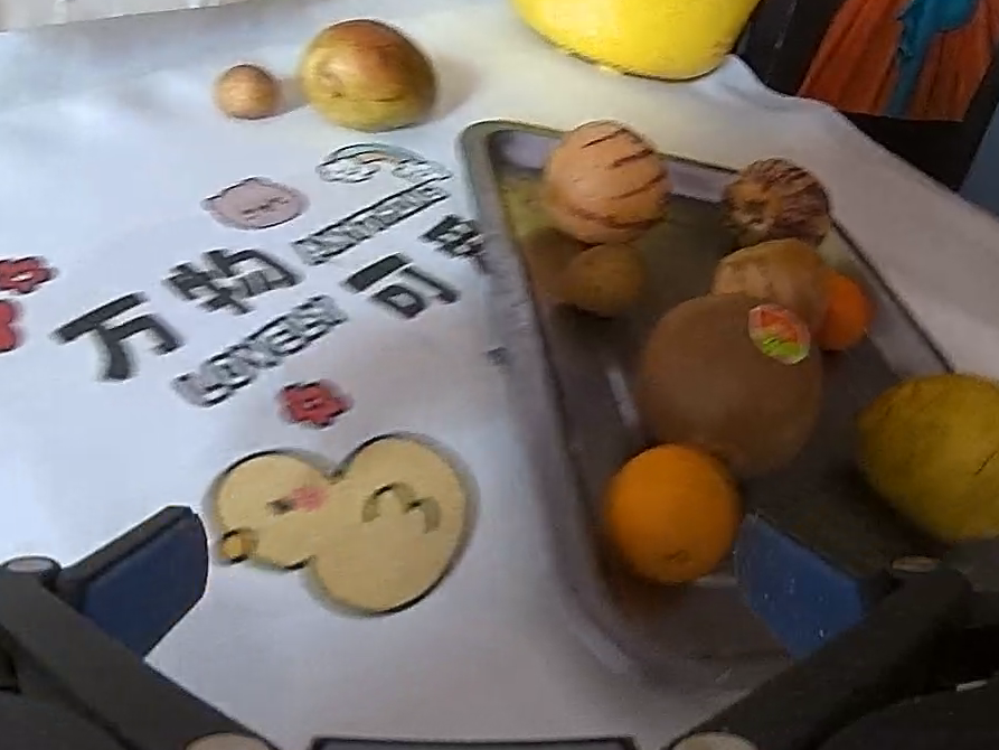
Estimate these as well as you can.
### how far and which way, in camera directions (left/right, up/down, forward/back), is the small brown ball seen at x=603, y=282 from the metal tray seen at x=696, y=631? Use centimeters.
left by 0.9cm / up by 9.1cm / forward by 10.0cm

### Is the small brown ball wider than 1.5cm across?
yes

